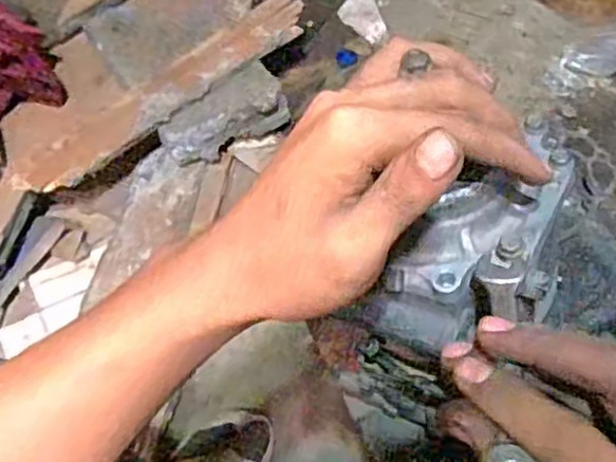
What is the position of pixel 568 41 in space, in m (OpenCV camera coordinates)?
(0.415, -0.303, 1.002)

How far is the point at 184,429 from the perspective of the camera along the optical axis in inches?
31.97

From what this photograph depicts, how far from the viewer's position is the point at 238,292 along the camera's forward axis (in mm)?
273

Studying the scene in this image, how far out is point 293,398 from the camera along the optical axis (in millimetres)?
822

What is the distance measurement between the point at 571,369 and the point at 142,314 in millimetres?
163

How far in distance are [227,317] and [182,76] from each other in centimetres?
70.1

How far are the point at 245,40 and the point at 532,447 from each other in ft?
2.684

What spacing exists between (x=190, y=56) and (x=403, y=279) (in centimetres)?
71.8

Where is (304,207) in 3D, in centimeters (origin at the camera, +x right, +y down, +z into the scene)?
(0.0, -0.9, 25.7)

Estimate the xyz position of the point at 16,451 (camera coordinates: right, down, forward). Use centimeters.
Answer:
(-10.0, 7.8, 27.5)

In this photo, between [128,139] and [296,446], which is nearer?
[296,446]

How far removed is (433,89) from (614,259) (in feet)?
0.757

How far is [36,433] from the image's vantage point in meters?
0.275

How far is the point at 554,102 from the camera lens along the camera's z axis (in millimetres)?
958

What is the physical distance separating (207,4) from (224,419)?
2.019 feet

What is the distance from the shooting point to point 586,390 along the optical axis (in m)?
0.217

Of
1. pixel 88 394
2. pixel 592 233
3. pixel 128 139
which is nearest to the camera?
pixel 88 394

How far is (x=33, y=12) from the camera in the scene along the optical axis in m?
1.101

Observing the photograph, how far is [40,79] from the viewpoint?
3.349ft

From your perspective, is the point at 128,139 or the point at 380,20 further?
the point at 380,20

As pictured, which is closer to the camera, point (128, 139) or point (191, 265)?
point (191, 265)

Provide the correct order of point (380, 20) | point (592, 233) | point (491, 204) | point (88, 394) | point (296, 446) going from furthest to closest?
point (380, 20), point (296, 446), point (592, 233), point (491, 204), point (88, 394)

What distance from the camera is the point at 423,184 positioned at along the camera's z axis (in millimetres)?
224
